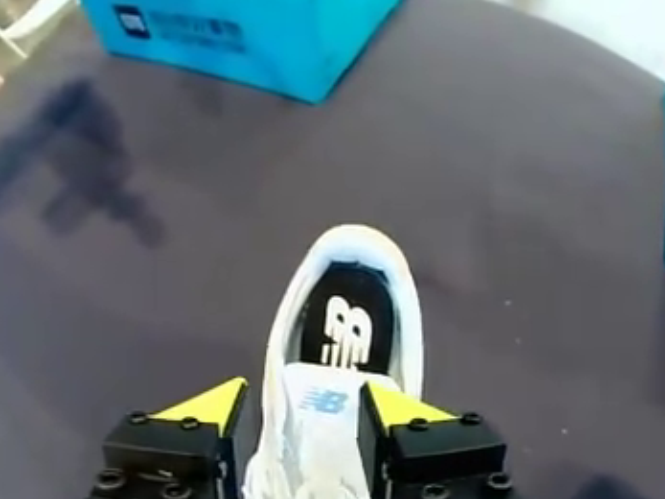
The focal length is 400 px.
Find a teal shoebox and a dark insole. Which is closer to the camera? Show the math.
Teal shoebox: at (276, 39), depth ≈ 35.3 cm
Dark insole: at (349, 309), depth ≈ 23.9 cm
Depths: 23.9 < 35.3
Closer: dark insole
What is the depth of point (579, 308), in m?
0.289
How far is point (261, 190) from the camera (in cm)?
37.2
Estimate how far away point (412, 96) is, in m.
0.406
